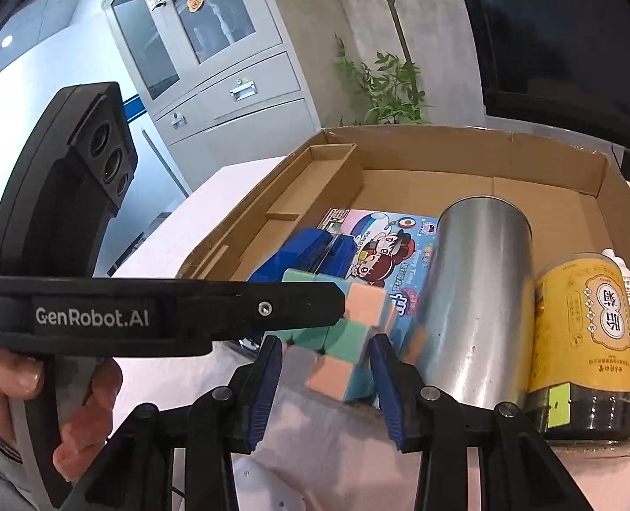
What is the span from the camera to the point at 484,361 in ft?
0.32

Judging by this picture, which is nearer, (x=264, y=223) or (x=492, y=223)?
(x=492, y=223)

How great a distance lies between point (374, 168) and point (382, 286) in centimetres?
26.5

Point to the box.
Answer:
(624, 212)

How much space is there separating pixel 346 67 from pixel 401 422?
3.068 ft

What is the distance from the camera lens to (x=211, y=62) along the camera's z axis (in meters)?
0.65

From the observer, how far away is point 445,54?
63.6cm

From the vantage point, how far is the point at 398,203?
0.33 meters

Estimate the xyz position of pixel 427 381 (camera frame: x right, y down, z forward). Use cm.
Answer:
(5.1, 5.7, 10.6)

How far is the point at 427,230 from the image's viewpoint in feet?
0.76

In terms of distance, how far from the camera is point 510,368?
0.303 feet

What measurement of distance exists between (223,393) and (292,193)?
292mm

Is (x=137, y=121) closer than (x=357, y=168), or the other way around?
(x=357, y=168)

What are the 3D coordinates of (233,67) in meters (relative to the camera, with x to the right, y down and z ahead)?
(-0.245, -0.563, 0.637)

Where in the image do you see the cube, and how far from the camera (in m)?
[347,340], 0.115 m

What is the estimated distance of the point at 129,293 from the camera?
0.181 ft

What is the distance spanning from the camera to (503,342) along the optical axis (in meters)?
0.10

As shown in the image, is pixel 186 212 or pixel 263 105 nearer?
pixel 186 212

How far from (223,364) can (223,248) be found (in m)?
0.12
